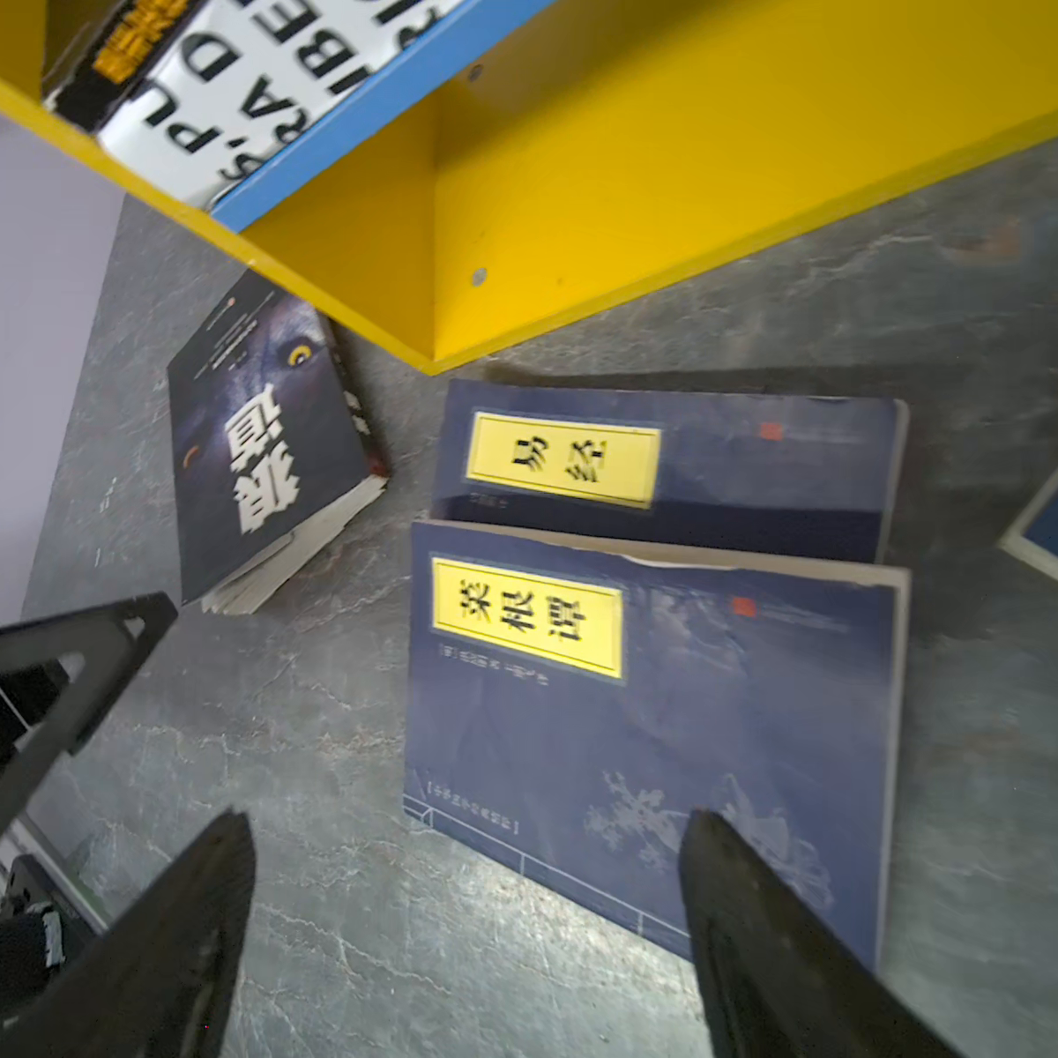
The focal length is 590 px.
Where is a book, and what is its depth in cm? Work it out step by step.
Position in the image: (635, 681)
Edges: (406, 726), (895, 765)
Apparent size = √((895 − 406)² + (765 − 726)²) = 491 px
Physical size ≈ 18.7 cm
Distance from the camera = focal length × physical size ÷ apparent size = 590 × 18.7 ÷ 491 = 22.5 cm
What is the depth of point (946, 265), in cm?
20.2
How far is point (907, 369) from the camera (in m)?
0.204
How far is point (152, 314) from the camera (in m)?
0.601
